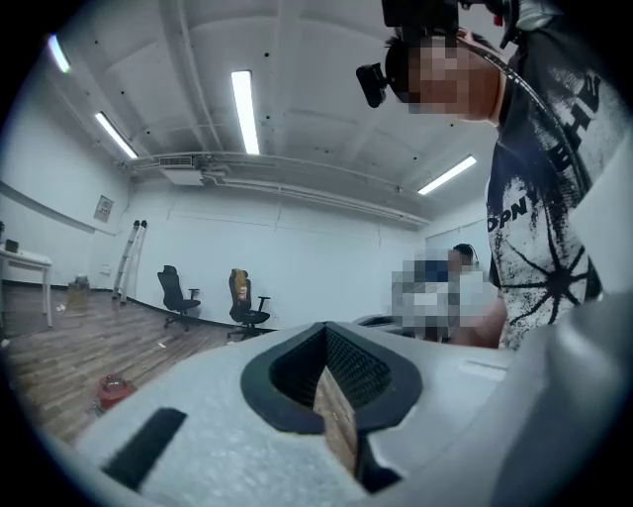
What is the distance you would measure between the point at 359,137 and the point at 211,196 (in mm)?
3436

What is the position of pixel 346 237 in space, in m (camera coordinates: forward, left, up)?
(3.424, -0.594, 0.291)

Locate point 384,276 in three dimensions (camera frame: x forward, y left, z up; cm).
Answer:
(344.6, -154.0, -66.4)

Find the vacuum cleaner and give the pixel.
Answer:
(112,389)

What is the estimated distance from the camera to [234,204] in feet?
9.818

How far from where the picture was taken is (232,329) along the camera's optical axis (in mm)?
2444

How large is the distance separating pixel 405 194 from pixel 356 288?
278.0 centimetres

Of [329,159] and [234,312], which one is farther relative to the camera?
[329,159]

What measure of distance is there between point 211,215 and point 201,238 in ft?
1.799

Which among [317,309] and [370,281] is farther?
[370,281]

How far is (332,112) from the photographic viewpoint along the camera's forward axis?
201.0 cm

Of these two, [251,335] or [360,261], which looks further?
[360,261]

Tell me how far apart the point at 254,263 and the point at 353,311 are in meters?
2.357

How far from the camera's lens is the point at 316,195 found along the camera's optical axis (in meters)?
2.894

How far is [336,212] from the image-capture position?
3.495m

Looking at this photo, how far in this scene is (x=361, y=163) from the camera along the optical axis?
317.2cm

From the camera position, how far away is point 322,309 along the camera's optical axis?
2.999 meters

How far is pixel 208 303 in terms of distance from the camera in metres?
2.488
